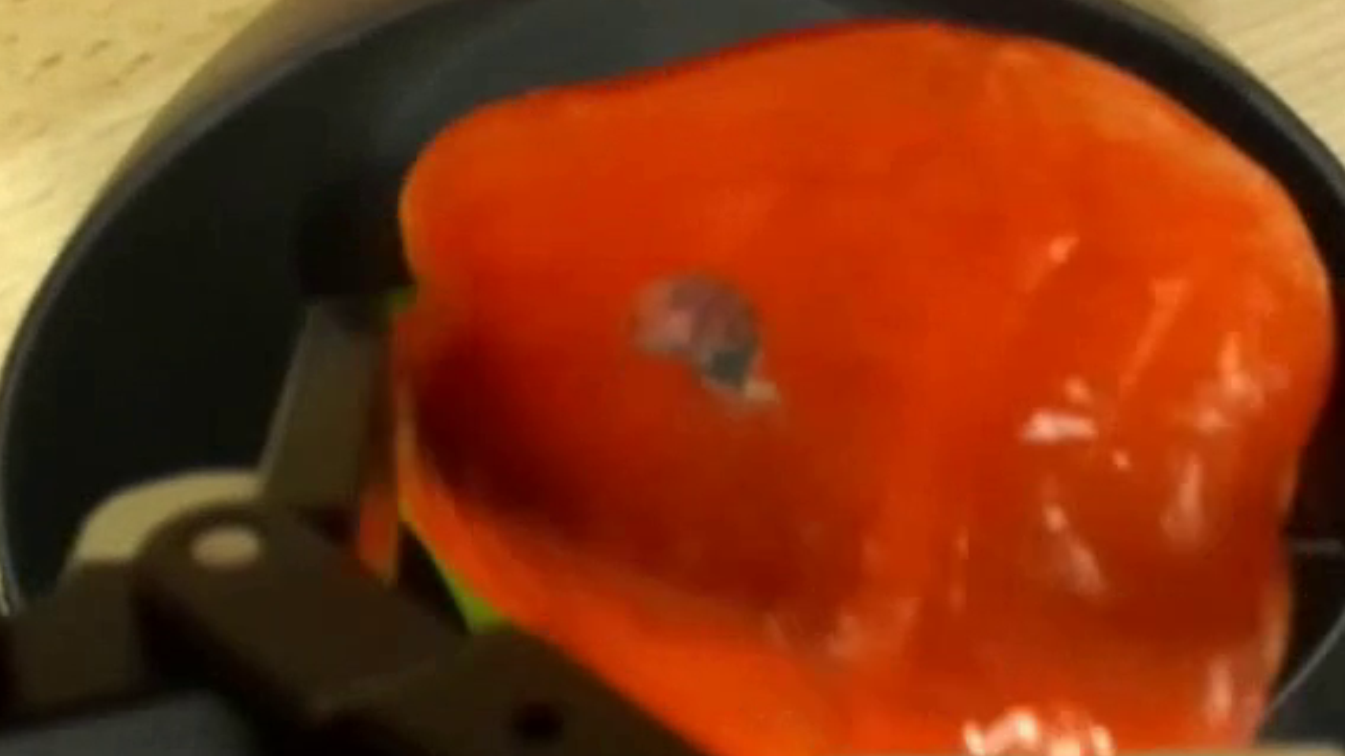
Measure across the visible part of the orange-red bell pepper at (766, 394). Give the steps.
Physical span ~ 7.5 cm
Edge pixels: (389, 351), (1301, 456)
Span in the image = sqrt((1301 - 389)**2 + (456 - 351)**2) = 918 px
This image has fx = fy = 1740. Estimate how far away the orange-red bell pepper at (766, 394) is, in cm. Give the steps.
Depth = focal length * physical span / span in the image = 1740 * 7.5 / 918 = 14.2 cm
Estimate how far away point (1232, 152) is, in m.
0.145
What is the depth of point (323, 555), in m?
0.115
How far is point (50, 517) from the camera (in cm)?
21.5
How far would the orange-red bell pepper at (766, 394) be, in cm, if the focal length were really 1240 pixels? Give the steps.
Depth = focal length * physical span / span in the image = 1240 * 7.5 / 918 = 10.1 cm
